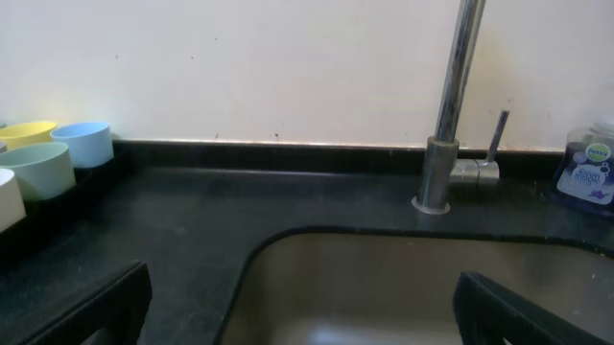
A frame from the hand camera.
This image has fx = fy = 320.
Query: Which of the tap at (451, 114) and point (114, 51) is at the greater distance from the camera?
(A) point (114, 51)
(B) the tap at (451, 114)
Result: A
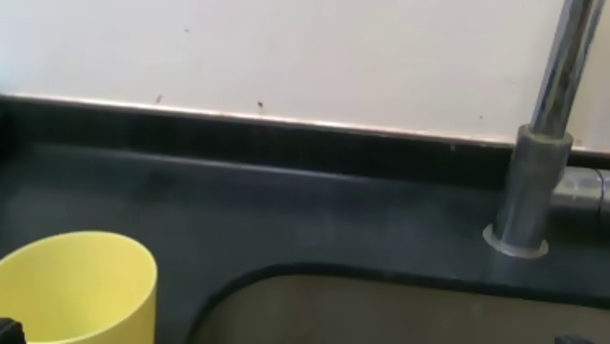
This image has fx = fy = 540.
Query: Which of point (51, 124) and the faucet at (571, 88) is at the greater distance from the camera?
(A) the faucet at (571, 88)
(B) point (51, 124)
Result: B
